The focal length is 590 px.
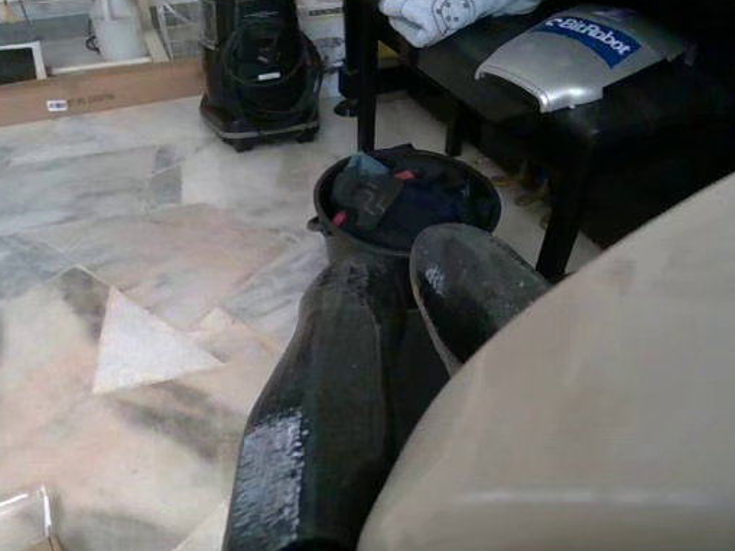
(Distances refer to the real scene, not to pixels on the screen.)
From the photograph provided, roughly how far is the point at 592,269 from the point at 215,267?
3.874 feet

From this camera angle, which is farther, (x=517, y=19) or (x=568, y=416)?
(x=517, y=19)

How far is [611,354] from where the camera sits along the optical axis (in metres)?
0.074

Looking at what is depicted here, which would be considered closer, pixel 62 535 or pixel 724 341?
pixel 724 341

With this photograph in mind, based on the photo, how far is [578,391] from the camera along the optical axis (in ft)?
0.244

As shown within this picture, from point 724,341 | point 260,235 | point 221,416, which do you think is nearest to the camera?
point 724,341

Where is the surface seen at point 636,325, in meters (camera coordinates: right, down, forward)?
(0.033, 0.006, 0.073)

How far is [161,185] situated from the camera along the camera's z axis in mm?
1429

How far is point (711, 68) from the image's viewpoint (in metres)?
0.801

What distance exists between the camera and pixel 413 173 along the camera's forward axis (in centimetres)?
96.2

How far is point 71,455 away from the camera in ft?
2.894

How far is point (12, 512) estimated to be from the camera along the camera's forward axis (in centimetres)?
81.1

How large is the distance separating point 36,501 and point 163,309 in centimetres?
39.9

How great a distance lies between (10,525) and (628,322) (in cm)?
95.9

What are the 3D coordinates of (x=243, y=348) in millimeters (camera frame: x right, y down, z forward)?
(-224, 132, 1050)

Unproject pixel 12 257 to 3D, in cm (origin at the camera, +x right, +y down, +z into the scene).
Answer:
(-74.6, -3.7, 121.5)

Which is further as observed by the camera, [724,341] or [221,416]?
[221,416]

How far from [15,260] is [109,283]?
22.7 cm

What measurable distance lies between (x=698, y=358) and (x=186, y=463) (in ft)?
2.994

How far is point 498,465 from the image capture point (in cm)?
7.5

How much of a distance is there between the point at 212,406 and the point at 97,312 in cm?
33.3

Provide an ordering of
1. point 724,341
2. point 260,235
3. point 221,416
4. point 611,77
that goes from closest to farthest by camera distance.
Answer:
point 724,341
point 611,77
point 221,416
point 260,235

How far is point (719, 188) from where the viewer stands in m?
0.081
